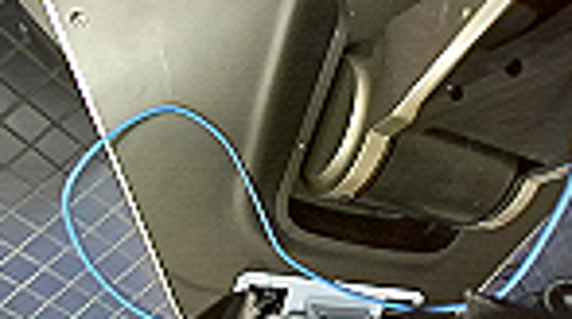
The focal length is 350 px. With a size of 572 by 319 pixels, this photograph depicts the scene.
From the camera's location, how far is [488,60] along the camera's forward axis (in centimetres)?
18.1

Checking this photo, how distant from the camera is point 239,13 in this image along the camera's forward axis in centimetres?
28.1

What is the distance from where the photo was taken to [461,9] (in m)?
0.19

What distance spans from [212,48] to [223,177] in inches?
4.14

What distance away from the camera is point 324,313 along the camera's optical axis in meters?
0.34

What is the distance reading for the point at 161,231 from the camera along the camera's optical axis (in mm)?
296

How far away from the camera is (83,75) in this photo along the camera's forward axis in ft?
0.85

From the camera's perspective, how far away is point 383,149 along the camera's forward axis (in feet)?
0.78

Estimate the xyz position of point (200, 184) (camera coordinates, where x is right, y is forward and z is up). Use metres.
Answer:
(-0.072, 0.297, -0.022)

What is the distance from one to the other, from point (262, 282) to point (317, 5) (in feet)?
0.82

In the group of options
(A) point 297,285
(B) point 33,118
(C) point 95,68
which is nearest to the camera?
(C) point 95,68

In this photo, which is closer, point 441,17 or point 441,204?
point 441,17

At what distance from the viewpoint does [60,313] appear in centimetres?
63.3

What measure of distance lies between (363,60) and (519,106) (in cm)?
10.5

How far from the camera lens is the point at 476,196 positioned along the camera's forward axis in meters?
0.27

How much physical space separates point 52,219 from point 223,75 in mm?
483

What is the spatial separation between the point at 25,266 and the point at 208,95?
54.1 cm

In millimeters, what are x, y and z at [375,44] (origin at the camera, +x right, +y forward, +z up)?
(65, 250, 83)

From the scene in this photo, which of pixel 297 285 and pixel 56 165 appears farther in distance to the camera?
pixel 56 165

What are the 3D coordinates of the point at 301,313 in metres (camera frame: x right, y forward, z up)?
(0.016, 0.345, -0.155)

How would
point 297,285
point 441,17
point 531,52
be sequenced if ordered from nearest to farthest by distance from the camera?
point 531,52 < point 441,17 < point 297,285

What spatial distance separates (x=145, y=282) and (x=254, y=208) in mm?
462

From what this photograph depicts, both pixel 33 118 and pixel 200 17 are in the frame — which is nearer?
pixel 200 17
